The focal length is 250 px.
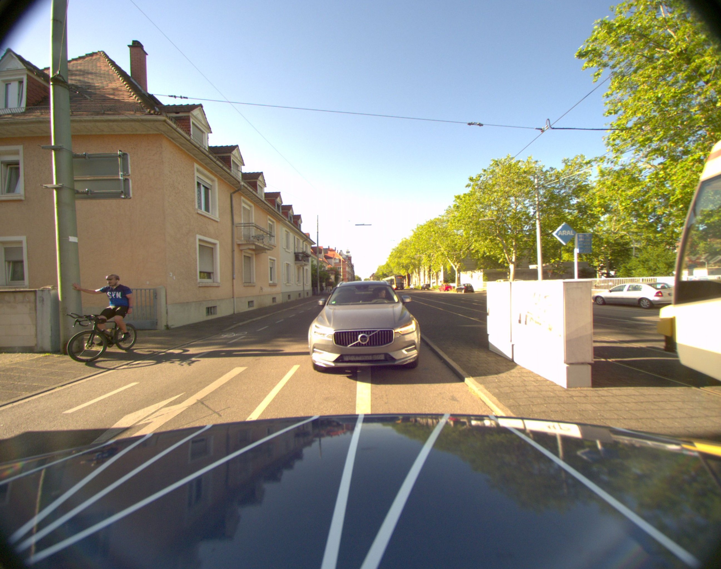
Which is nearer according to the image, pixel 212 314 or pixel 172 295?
pixel 172 295

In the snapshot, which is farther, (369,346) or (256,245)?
(256,245)

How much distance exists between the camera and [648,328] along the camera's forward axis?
3401mm

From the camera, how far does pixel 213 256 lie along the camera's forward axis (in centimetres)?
1249

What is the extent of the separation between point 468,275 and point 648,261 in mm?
49623

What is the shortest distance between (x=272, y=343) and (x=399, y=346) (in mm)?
5152

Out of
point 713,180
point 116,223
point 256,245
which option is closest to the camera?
point 713,180

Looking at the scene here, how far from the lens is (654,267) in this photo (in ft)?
11.2

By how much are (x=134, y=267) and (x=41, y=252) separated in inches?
135

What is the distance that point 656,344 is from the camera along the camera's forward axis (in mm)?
3327

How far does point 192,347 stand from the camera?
7581 millimetres

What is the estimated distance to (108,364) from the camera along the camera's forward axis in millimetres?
5784

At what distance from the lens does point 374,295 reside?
6.27m

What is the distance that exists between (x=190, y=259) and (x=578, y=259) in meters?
30.5

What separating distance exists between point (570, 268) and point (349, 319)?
53016 mm

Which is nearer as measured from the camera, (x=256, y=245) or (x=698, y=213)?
(x=698, y=213)

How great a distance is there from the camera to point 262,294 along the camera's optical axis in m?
18.0

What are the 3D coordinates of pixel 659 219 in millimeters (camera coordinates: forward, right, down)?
(3302, 3875, -890)

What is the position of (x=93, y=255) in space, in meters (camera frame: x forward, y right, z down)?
(9.18, -9.73, -1.15)

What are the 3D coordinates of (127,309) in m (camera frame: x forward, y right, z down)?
(6.32, -5.85, 0.54)

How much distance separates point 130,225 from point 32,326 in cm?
470

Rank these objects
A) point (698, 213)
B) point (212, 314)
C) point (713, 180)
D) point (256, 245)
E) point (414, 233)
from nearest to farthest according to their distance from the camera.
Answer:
point (713, 180)
point (698, 213)
point (212, 314)
point (256, 245)
point (414, 233)

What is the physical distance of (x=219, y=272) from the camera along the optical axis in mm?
12646
